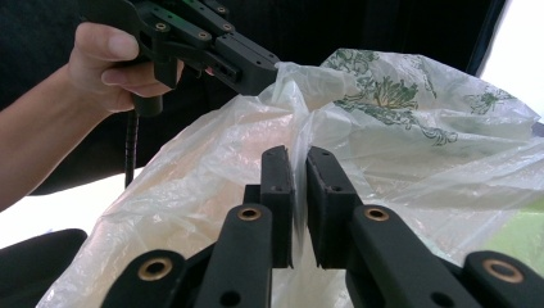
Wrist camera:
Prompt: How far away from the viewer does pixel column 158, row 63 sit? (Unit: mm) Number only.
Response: 165

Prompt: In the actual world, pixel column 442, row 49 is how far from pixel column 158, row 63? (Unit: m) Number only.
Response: 1.53

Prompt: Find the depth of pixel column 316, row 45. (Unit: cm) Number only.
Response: 133

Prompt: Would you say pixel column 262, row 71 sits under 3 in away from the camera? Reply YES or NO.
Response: NO

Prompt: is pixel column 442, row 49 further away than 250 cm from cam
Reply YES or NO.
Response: NO

